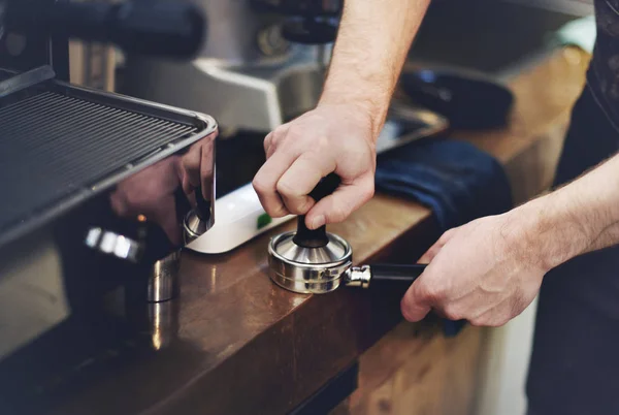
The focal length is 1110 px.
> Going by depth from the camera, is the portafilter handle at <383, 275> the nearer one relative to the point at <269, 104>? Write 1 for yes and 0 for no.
1
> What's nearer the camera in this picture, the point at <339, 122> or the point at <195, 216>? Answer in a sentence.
Between the point at <339, 122> and the point at <195, 216>, the one more in the foreground is the point at <195, 216>.
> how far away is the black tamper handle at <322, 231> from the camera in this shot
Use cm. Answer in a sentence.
Looking through the camera, the black tamper handle at <322, 231> is about 93.5 cm away.
